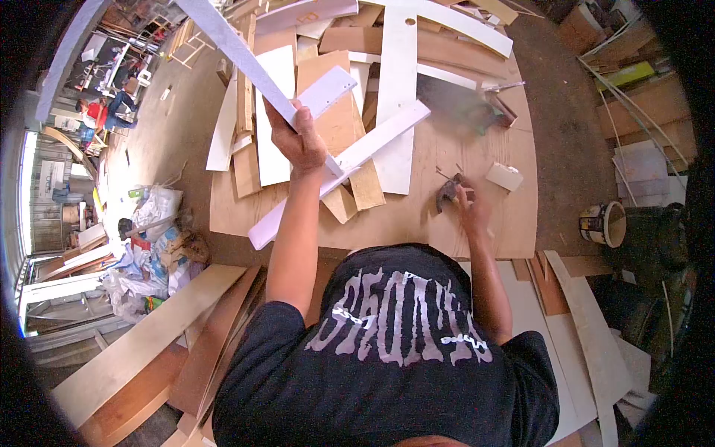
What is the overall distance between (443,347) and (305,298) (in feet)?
0.82

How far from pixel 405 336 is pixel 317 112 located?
24.10 inches

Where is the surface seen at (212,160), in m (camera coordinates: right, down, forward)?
(-0.569, -0.221, 0.771)

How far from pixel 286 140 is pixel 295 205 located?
0.11m

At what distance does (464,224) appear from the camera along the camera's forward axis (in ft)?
1.62

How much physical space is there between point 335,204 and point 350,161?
15.5 cm

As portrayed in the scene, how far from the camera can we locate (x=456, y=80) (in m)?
0.59

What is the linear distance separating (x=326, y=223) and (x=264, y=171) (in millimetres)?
267

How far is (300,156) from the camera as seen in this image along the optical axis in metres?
0.33

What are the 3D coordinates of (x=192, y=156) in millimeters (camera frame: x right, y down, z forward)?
(-1610, -580, 1791)

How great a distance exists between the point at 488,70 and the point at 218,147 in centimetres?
102.9

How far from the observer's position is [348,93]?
0.62 meters

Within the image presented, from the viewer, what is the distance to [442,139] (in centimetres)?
64.6

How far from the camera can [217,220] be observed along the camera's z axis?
79.1 cm

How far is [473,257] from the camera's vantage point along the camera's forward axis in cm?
46.3

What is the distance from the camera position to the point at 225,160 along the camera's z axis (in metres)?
0.74

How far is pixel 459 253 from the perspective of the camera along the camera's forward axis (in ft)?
2.09

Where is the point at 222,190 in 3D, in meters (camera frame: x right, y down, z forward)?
(-0.526, -0.101, 0.799)
